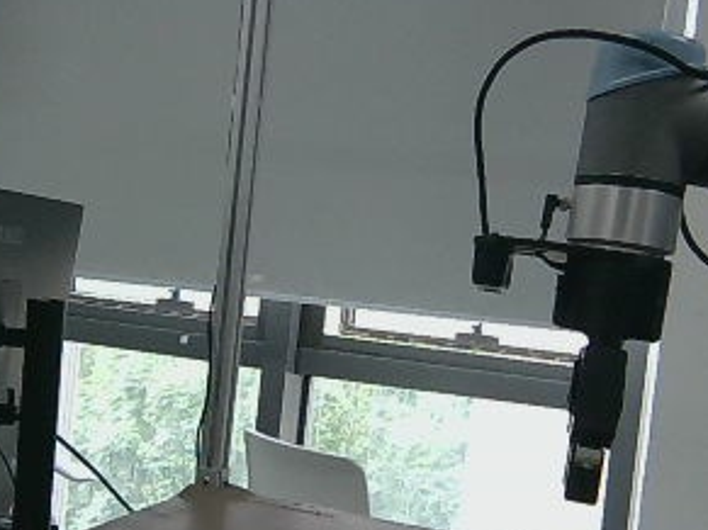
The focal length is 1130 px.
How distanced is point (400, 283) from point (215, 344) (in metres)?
1.239

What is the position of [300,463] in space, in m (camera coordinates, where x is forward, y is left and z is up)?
(2.143, 0.103, -0.379)

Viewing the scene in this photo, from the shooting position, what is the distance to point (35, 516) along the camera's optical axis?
1.190 m

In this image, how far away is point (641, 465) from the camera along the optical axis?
7.863ft

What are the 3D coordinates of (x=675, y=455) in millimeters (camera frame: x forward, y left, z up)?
(2361, -657, -394)

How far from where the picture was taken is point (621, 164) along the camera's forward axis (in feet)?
2.547

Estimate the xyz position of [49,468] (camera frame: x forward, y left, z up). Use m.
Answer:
(1.202, 0.330, -0.221)

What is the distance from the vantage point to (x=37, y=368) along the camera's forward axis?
1.187 meters

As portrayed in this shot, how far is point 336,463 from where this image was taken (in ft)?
6.954

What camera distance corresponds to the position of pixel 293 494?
2.147 meters

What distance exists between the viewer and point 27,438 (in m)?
1.187

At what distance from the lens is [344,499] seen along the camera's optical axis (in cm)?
210.9

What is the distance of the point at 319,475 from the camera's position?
2.103 meters
